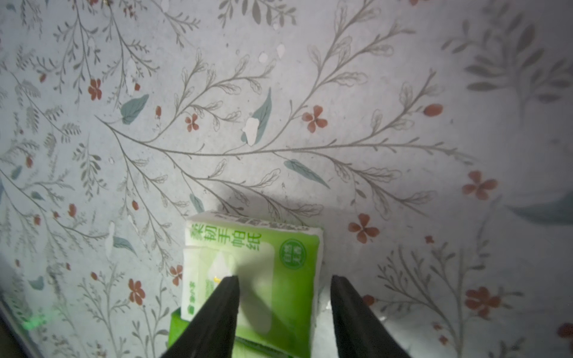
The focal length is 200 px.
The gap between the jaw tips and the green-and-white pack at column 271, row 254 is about 0.018 meters.
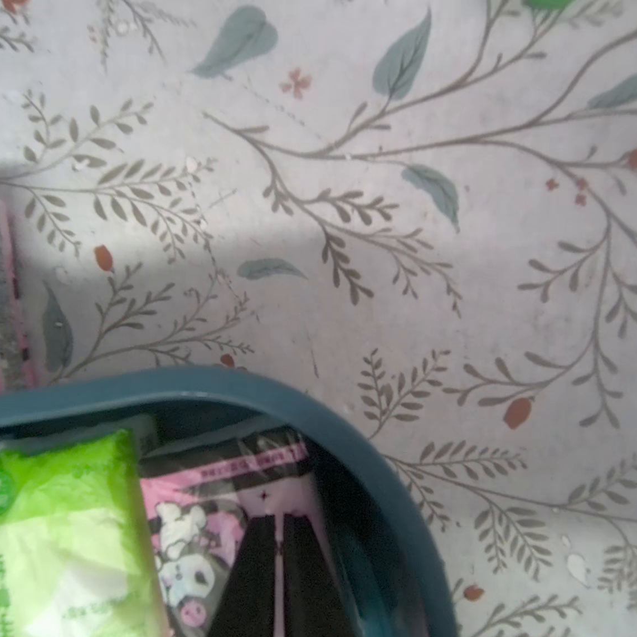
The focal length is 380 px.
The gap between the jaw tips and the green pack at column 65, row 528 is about 0.059 meters.
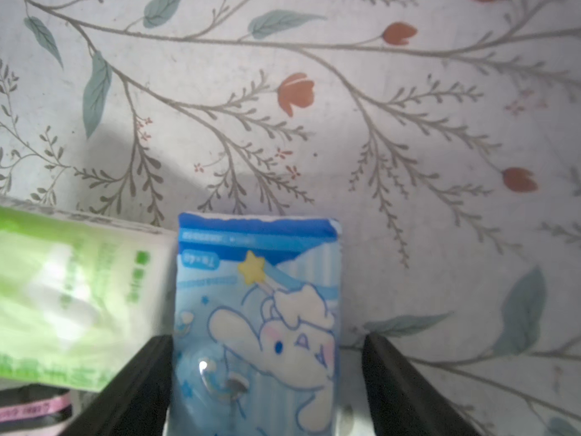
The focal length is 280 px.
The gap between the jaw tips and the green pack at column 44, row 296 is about 0.078 meters.
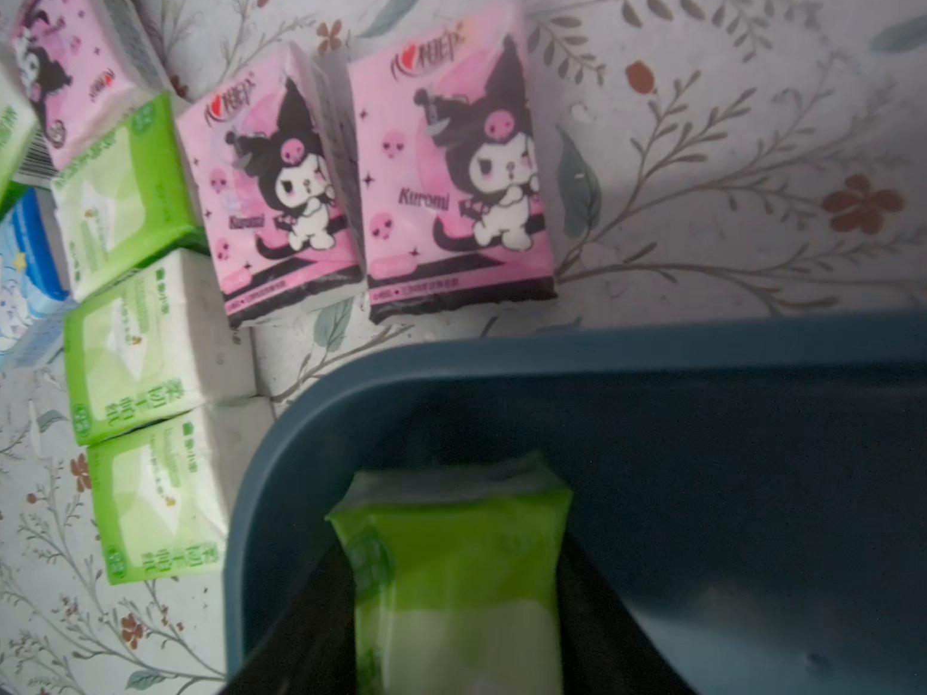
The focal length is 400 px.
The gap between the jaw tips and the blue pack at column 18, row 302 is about 0.220 meters.
